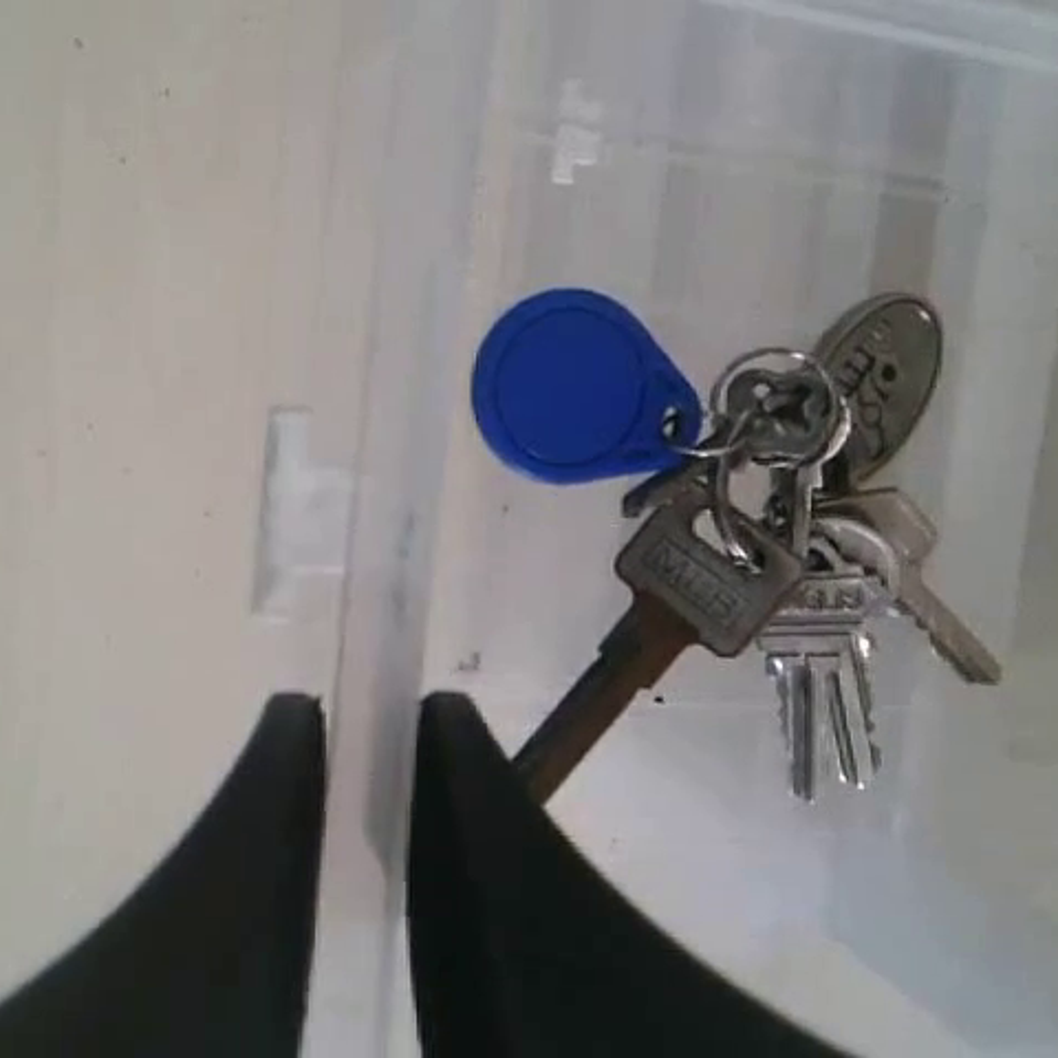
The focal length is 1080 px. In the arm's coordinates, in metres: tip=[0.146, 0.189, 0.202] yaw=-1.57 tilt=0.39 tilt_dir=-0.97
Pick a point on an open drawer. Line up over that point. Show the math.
Open drawer: pixel (362, 265)
Spot straight below the gripper: (134, 494)
Gap right in the picture ≈ 0.065 m
Gap up in the picture ≈ 0.067 m
Picture right, in the arm's axes = (cos(yaw), sin(yaw)) = (cos(-1.57), sin(-1.57)) = (0.001, -1.000)
Picture up, in the arm's axes = (-sin(yaw), cos(yaw)) = (1.000, 0.001)
Move = gap right × picture right + gap up × picture up = 0.065 × (0.001, -1.000) + 0.067 × (1.000, 0.001) = (0.067, -0.065) m
Goal = tip + move = (0.146, 0.189) + (0.067, -0.065) = (0.213, 0.124) m
Length of the move = √(0.067² + (-0.065)²) = 0.093 m
Already lined up (within 0.02 m)? 0.093 ≥ 0.02, so no
